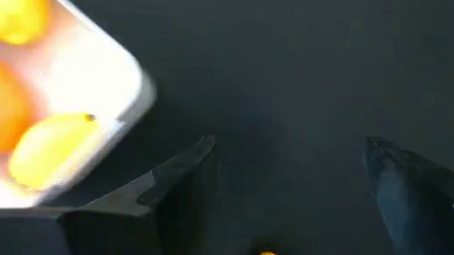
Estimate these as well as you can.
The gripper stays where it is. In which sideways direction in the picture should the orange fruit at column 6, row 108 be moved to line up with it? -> right
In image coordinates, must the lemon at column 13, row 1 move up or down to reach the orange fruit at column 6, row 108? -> down
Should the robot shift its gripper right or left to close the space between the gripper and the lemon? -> left
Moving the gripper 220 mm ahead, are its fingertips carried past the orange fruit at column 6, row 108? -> yep
